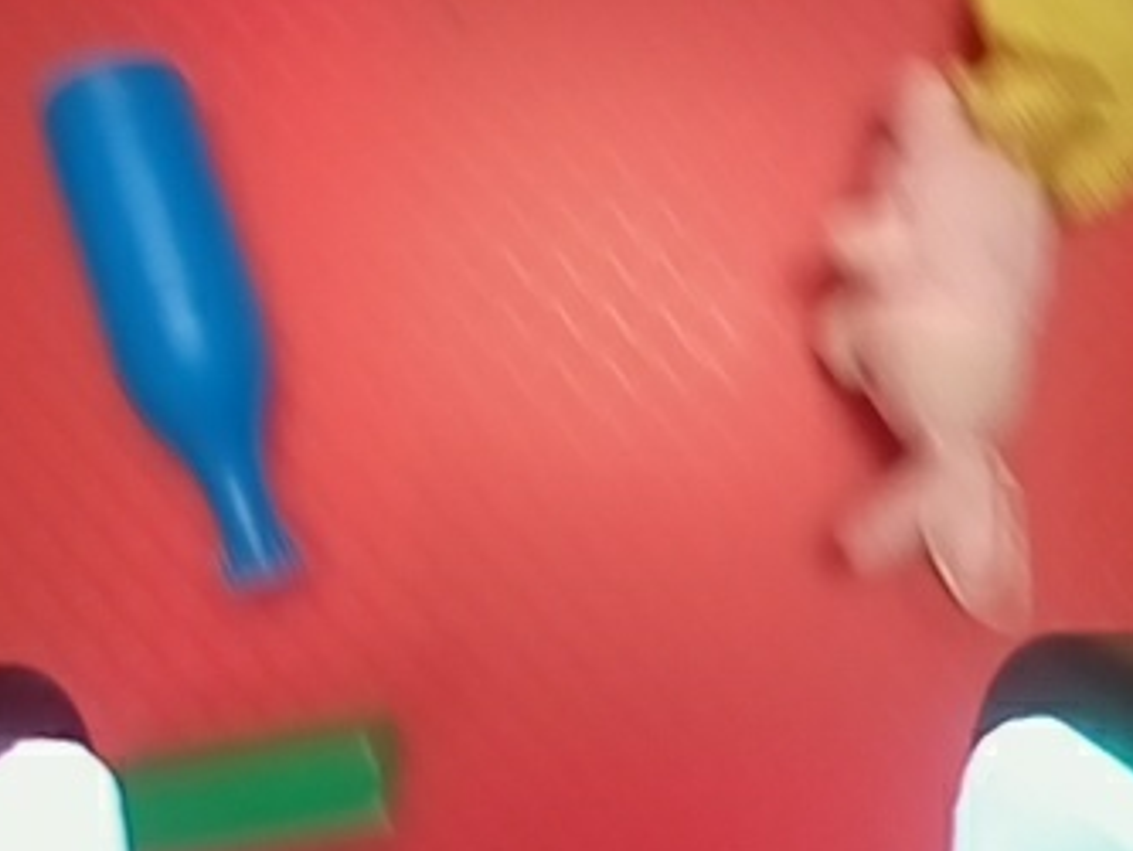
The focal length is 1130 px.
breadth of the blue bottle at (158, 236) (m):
0.032
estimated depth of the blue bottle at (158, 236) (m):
0.243
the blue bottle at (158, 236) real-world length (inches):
4.8
